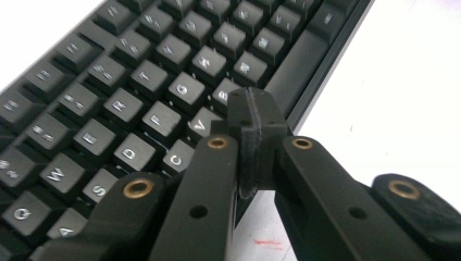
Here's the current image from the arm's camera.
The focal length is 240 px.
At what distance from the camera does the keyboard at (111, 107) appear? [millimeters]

108 mm

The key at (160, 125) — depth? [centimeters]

10.7 cm

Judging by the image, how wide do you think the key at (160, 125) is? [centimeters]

1.7 cm

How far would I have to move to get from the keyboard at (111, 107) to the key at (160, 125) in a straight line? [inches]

1.0 in

